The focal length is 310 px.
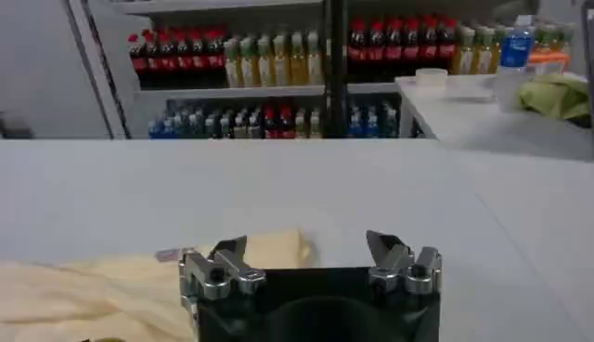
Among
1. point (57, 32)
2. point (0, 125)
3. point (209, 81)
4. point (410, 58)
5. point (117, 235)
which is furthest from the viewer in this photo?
point (0, 125)

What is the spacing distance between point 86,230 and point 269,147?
1.105 ft

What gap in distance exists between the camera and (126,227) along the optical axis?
41.3cm

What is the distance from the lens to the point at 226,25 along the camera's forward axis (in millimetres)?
1537

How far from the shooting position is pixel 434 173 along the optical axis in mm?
505

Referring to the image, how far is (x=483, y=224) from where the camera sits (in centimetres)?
38.6

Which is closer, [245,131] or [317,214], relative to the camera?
[317,214]

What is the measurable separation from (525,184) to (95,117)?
2.529 meters

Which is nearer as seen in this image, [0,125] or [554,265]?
[554,265]

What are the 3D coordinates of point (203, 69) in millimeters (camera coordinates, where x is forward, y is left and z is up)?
(1362, 431, 478)

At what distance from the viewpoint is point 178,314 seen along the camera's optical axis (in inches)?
11.40

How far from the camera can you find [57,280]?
0.332 m

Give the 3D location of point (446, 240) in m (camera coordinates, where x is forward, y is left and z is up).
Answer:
(0.364, -0.174, -0.075)

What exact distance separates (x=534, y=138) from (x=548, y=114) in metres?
0.162

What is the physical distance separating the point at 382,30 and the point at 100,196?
1183mm

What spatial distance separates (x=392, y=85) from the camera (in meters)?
1.286

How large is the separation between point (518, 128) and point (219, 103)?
1.366 meters

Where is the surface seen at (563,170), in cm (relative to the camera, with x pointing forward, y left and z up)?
(49.2, -42.6, 1.0)

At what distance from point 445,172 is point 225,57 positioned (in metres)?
1.121

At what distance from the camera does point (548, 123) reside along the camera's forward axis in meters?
0.680

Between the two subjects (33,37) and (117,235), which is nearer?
(117,235)

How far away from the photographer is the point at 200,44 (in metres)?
1.320

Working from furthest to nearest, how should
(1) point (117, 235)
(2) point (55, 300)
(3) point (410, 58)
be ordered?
1. (3) point (410, 58)
2. (1) point (117, 235)
3. (2) point (55, 300)
